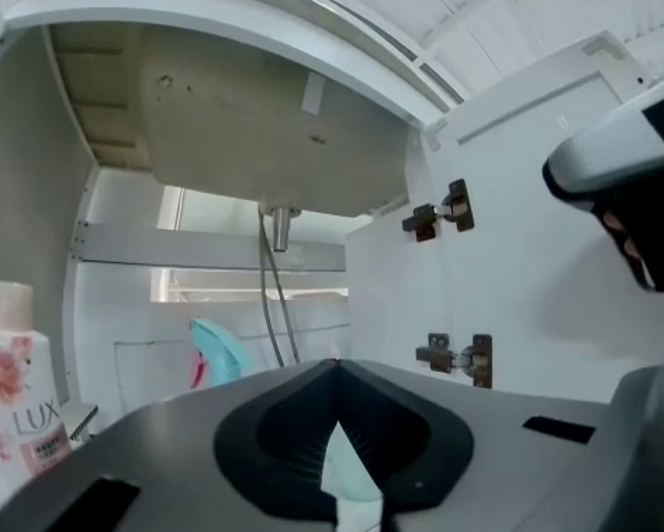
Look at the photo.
Is the surface at (508, 189) farther from the camera than the surface at (314, 113)?
Answer: no
Identify the one closer to the camera: the surface at (358, 111) or the surface at (259, 259).
Answer: surface at (358, 111)
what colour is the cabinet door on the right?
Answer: White
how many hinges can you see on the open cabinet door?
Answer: There are two hinges on the door.
The surface at (308, 187) vs the sink basin at (260, 133): is the first one nearer the camera?
Answer: no
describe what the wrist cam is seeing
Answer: The view is inside an open white cabinet under a sink, with a LUX bottle on the left, a spray bottle towards the back, hoses hanging from the basin, and the gripper in the foreground.
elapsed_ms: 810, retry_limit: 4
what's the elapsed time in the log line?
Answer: The elapsed time is 810 ms.
